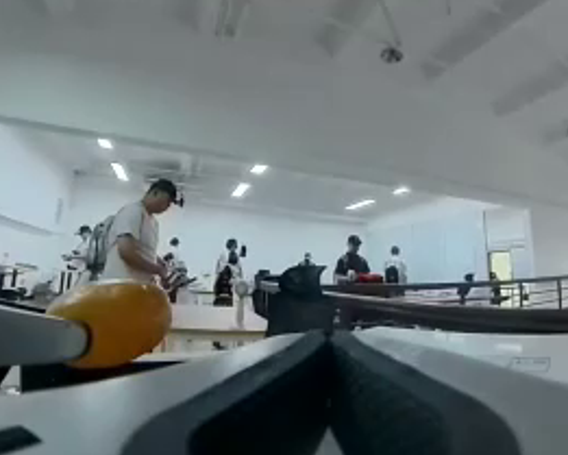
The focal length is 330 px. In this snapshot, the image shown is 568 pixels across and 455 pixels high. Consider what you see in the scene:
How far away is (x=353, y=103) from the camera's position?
355.2 cm

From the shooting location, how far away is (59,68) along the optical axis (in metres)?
2.616

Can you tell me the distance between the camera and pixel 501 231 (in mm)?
5042

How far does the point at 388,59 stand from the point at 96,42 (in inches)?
110.23

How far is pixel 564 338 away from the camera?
1.252 feet

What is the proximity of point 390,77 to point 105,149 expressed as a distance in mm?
5062

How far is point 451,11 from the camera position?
2664mm

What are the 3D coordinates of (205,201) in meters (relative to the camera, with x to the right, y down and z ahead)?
(-1.440, -0.459, 5.975)

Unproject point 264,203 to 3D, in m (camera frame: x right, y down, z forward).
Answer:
(-0.373, -0.444, 6.159)

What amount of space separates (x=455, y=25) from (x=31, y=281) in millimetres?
7690

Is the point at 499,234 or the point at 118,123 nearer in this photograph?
the point at 118,123

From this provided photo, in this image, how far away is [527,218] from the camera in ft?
14.943

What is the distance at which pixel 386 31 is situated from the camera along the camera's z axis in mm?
3009

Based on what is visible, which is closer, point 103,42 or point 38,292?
point 103,42

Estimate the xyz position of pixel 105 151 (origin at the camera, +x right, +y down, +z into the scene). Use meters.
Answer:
(-3.313, -1.308, 5.626)

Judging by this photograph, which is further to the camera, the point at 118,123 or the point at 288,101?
the point at 288,101

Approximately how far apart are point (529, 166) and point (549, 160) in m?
0.763

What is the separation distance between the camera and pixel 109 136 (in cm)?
280.2

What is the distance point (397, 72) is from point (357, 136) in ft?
3.483

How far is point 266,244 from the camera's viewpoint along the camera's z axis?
608.3 cm

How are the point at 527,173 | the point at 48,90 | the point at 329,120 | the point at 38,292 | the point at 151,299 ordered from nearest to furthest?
the point at 151,299, the point at 48,90, the point at 329,120, the point at 527,173, the point at 38,292

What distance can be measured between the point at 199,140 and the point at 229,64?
2.918 ft

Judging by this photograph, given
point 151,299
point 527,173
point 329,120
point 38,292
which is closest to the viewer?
point 151,299
